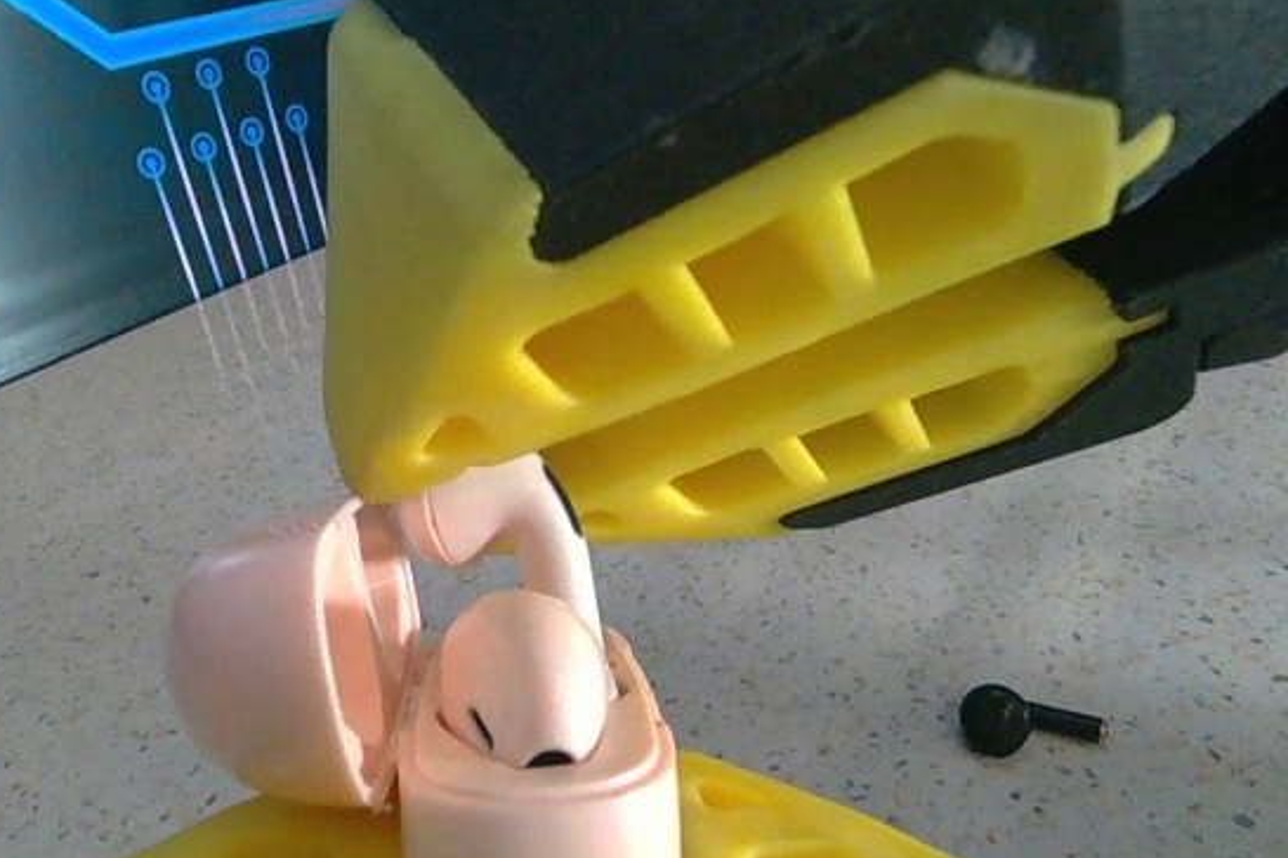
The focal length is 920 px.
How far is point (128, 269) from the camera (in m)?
0.543
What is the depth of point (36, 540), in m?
0.358
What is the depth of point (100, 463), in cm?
40.6
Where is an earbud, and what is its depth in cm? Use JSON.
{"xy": [520, 661], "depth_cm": 6.4}
